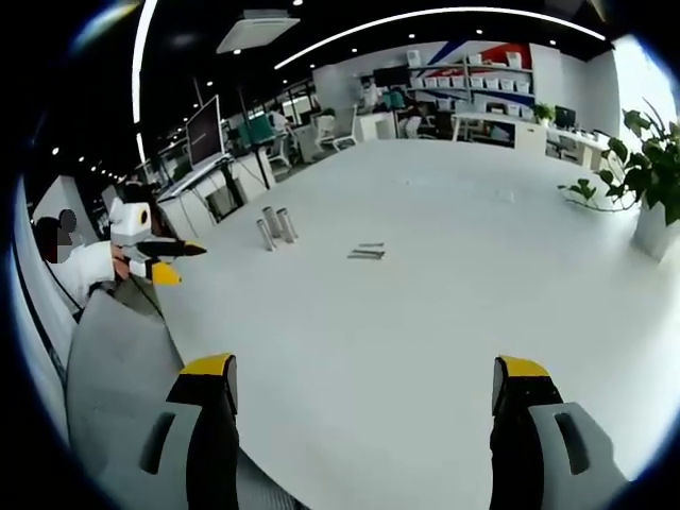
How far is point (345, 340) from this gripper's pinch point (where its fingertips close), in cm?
11.0

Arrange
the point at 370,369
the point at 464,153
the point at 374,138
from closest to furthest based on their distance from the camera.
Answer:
the point at 370,369 → the point at 464,153 → the point at 374,138

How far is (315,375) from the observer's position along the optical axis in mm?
205

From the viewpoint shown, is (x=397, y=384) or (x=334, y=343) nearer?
(x=397, y=384)

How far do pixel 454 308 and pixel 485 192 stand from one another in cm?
33.8

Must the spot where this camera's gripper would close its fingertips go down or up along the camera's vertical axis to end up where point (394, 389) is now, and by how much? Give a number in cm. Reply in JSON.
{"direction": "down", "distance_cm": 5.5}

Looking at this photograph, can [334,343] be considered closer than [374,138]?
Yes

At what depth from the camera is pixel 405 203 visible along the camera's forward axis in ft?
1.470

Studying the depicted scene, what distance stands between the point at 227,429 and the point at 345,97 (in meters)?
5.820

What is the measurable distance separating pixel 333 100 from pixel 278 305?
5.745 m

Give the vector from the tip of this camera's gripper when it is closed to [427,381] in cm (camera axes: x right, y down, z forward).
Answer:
(6.4, 4.9, 5.1)

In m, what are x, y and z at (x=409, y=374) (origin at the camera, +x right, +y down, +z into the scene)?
(0.053, 0.106, 0.187)

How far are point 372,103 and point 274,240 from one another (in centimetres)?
405.9

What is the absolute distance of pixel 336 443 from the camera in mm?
146

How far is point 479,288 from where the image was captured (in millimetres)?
244

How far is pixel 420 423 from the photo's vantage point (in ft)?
0.485

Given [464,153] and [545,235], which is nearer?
[545,235]

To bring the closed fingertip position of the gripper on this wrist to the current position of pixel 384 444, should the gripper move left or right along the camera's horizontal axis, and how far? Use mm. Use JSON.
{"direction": "right", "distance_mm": 22}

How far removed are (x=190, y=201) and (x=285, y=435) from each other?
7.251 ft

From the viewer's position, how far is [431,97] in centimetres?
381.4

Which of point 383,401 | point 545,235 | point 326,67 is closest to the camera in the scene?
point 383,401

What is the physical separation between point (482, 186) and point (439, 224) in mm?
219

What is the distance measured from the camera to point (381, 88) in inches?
123.58

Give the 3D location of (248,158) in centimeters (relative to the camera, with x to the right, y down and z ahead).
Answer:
(-104.3, -101.2, 190.5)

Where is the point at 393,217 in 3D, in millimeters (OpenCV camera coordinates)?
(76, -81, 412)

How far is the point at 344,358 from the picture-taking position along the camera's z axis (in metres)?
0.215

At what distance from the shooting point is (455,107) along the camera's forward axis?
144.06 inches
